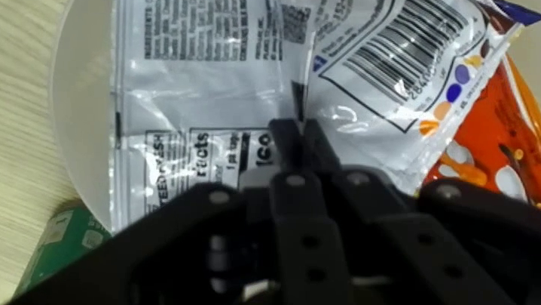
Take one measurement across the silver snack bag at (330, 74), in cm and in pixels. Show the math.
Actual size ≈ 11.2 cm
Endpoints: (113, 61), (483, 84)
Size in the image = √((483 − 113)² + (84 − 61)²) = 371 px
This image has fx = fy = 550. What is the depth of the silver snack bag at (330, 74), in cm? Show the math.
Depth = focal length × actual size / size in the image = 550 × 11.2 / 371 = 16.6 cm
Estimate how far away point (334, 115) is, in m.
0.16
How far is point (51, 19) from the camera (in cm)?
28.5
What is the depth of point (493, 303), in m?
0.08
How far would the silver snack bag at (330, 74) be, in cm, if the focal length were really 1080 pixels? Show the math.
Depth = focal length × actual size / size in the image = 1080 × 11.2 / 371 = 32.6 cm
